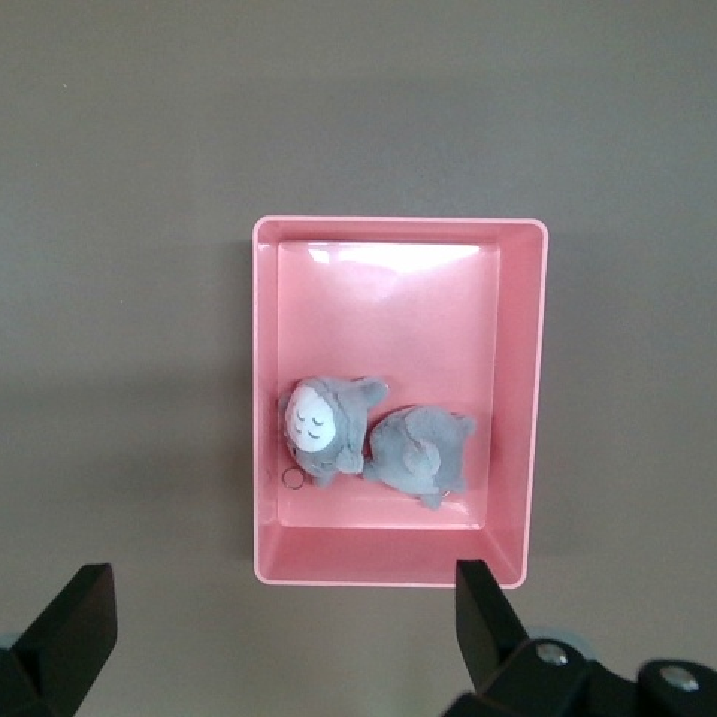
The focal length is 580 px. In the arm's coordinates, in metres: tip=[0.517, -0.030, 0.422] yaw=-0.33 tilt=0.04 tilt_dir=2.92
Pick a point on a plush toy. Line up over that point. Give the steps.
Plush toy: pixel (417, 444)
Spot straight below the gripper: (326, 368)
Gap right in the picture: about 0.082 m
Gap up in the picture: about -0.058 m
Picture right, in the arm's axes = (cos(yaw), sin(yaw)) = (cos(-0.33), sin(-0.33)) = (0.946, -0.324)
Picture up, in the arm's axes = (-sin(yaw), cos(yaw)) = (0.324, 0.946)
Move = gap right * picture right + gap up * picture up = 0.082 * (0.946, -0.324) + (-0.058) * (0.324, 0.946) = (0.059, -0.081) m
Goal = tip + move = (0.517, -0.030) + (0.059, -0.081) = (0.576, -0.111) m
Distance to move = sqrt(0.059^2 + (-0.081)^2) = 0.100 m
Lined up to begin with (within 0.02 m)? 0.100 >= 0.02, so no
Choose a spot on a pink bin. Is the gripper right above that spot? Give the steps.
Pink bin: pixel (424, 305)
Spot straight below the gripper: (326, 368)
Gap right in the picture: about 0.099 m
Gap up in the picture: about 0.062 m
Picture right, in the arm's axes = (cos(yaw), sin(yaw)) = (cos(-0.33), sin(-0.33)) = (0.946, -0.324)
Picture up, in the arm's axes = (-sin(yaw), cos(yaw)) = (0.324, 0.946)
Move = gap right * picture right + gap up * picture up = 0.099 * (0.946, -0.324) + 0.062 * (0.324, 0.946) = (0.114, 0.027) m
Goal = tip + move = (0.517, -0.030) + (0.114, 0.027) = (0.631, -0.003) m
Distance to move = sqrt(0.114^2 + 0.027^2) = 0.117 m
Lined up (within 0.02 m)? 0.117 >= 0.02, so no
